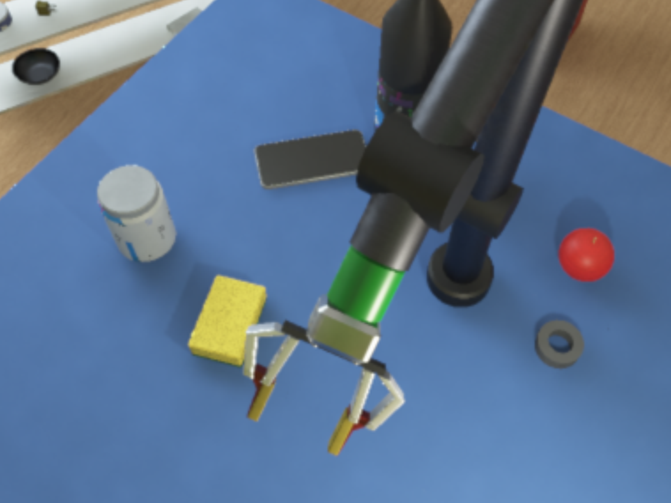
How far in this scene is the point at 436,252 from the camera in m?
1.016

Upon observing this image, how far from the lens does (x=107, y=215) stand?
0.965 meters

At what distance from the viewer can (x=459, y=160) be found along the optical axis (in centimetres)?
53.7

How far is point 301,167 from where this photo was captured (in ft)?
3.664

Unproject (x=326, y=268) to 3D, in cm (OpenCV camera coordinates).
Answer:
(-1.1, 2.2, 104.4)

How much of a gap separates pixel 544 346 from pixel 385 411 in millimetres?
426

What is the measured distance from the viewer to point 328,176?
1.110m

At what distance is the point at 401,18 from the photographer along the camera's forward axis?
91.6 cm

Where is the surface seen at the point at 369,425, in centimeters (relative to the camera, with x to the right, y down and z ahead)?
(2.6, 13.5, 60.6)

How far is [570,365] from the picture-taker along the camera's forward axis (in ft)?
3.187

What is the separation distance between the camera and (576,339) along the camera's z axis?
972mm

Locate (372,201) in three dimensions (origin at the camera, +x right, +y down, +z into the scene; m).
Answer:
(0.027, -0.037, 0.569)

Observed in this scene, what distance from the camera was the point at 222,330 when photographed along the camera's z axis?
0.966 metres
